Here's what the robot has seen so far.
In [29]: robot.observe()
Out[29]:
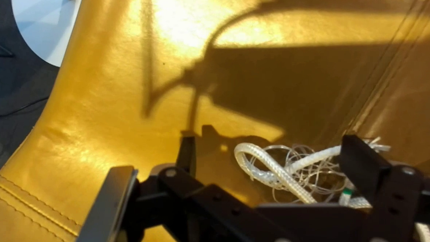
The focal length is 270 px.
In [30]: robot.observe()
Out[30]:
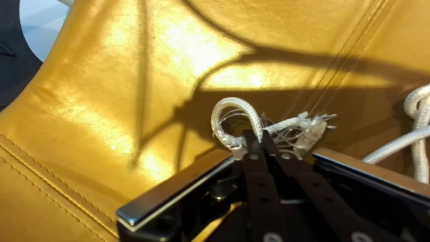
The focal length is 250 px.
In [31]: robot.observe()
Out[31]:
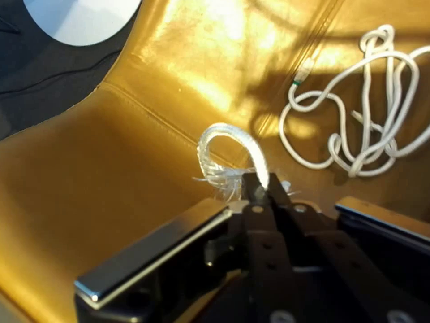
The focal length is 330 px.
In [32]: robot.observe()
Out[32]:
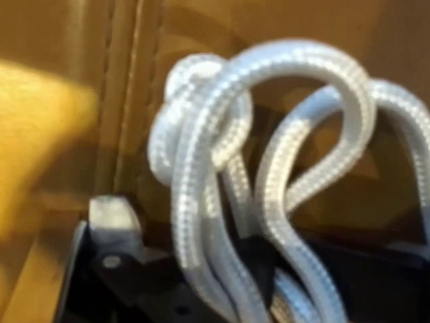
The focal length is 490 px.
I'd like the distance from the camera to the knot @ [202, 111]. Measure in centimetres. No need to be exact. Close to 11cm.
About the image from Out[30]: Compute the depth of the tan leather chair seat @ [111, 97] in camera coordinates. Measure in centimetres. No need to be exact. Approximately 20cm.
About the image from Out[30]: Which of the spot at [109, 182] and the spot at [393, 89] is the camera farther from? My answer is the spot at [109, 182].
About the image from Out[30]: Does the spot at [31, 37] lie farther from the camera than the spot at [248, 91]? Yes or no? yes
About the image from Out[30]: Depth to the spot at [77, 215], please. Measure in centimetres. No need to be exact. That's 19cm.
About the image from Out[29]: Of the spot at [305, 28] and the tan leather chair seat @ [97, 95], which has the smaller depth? The spot at [305, 28] is closest.
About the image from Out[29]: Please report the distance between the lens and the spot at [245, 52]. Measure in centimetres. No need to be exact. 18cm from the camera.
